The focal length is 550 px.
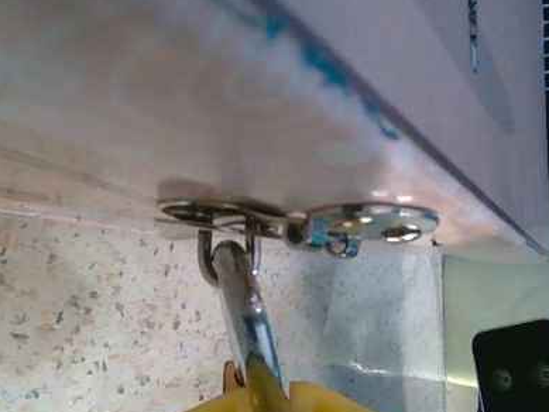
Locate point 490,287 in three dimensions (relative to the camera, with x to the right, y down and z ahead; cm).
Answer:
(16.3, 6.1, 41.3)

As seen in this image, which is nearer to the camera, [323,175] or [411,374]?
[323,175]

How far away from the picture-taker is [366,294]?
11.42 inches

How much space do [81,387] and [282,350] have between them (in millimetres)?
99

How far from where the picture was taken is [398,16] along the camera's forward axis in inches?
2.64

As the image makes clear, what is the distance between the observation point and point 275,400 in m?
0.080

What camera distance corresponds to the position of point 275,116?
0.187ft

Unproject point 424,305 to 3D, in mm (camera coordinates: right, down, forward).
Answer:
(104, 70, 384)

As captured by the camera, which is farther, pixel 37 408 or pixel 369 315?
pixel 369 315

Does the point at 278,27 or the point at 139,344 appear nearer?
the point at 278,27

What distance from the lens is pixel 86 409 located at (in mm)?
130

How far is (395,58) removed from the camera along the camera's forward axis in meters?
0.064

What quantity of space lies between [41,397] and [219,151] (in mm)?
83

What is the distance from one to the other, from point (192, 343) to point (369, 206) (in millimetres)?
94

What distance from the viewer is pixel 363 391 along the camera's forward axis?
11.27 inches

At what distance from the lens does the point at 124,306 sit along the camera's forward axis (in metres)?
0.141

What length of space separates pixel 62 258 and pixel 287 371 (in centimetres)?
11.8
